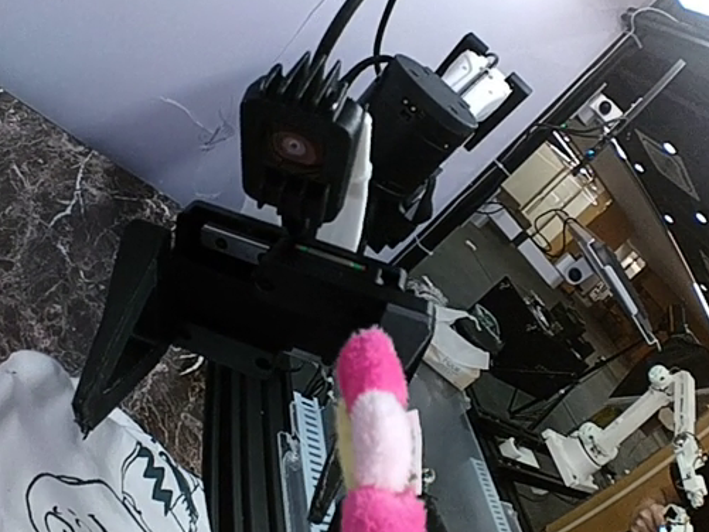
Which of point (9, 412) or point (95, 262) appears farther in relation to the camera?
point (95, 262)

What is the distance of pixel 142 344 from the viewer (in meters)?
0.19

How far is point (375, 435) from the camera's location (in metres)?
0.07

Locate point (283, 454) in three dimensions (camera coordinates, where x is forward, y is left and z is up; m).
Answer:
(0.495, 0.077, -0.203)

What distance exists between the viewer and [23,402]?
0.547 feet

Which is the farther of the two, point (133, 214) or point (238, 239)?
point (133, 214)

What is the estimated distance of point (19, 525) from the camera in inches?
6.38

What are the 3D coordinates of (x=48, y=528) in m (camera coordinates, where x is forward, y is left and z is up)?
(0.179, 0.148, -0.127)

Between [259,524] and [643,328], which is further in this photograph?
[643,328]

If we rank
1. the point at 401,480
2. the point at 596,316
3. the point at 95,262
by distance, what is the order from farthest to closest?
the point at 596,316 > the point at 95,262 > the point at 401,480

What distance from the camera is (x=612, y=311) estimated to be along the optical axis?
179.15 inches

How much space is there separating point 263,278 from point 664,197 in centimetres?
648.4

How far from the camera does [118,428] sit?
0.24 meters

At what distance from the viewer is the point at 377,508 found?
6.4 cm

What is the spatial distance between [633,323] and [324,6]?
617mm

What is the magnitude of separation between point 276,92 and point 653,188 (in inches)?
259.47

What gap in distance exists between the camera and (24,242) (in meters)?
0.42

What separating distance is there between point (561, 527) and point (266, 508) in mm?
2478

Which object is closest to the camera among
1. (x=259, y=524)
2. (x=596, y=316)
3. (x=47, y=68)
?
(x=259, y=524)

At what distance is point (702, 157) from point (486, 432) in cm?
474.5

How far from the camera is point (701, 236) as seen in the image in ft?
16.30

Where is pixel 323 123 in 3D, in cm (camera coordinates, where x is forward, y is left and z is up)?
(13.4, 0.9, 4.0)

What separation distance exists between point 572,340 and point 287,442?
12.613ft
